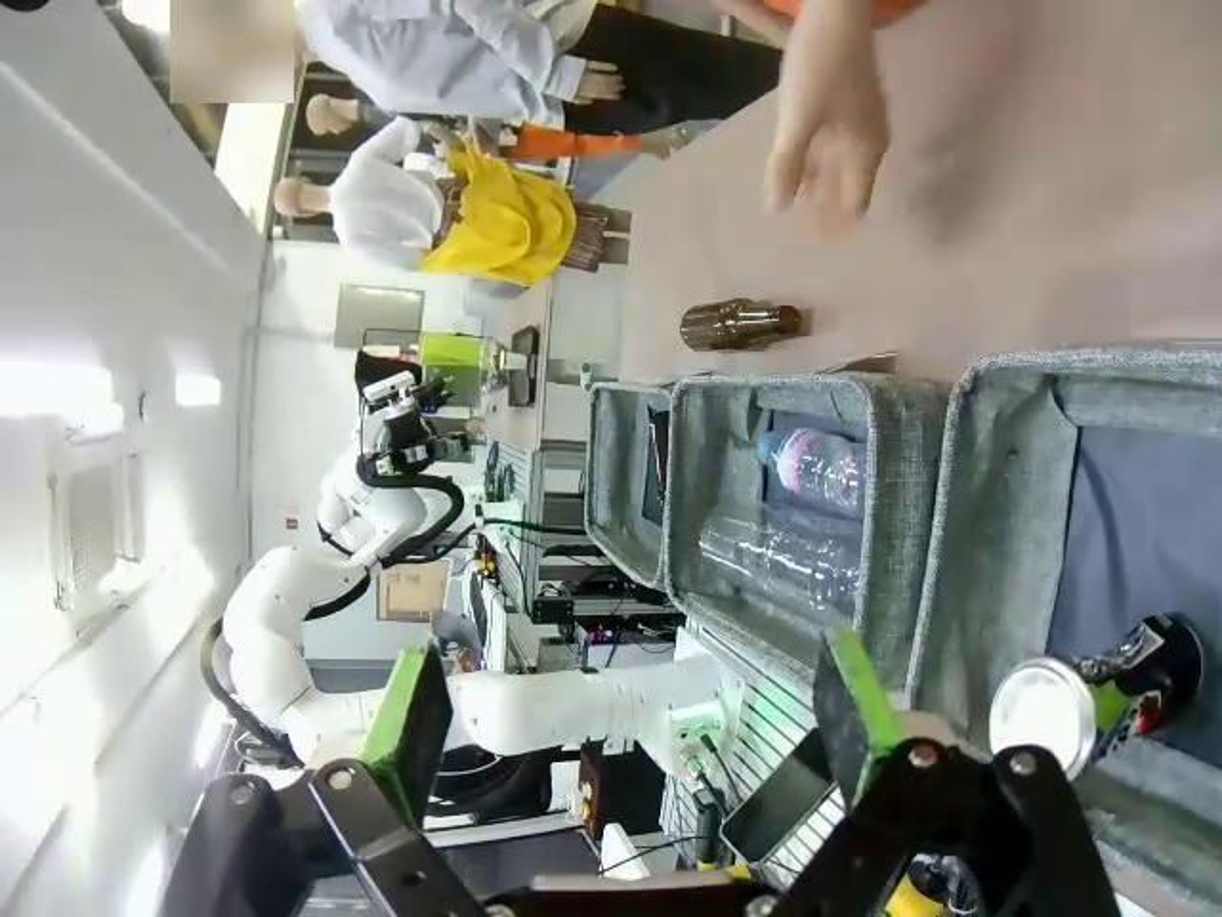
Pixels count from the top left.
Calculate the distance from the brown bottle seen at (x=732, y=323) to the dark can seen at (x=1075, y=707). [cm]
About 52 centimetres, straight-line.
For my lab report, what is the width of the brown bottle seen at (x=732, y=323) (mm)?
51 millimetres wide.
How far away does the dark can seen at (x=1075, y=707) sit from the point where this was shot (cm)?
Close to 21 centimetres.
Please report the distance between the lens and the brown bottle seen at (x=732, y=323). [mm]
It's 673 millimetres away.
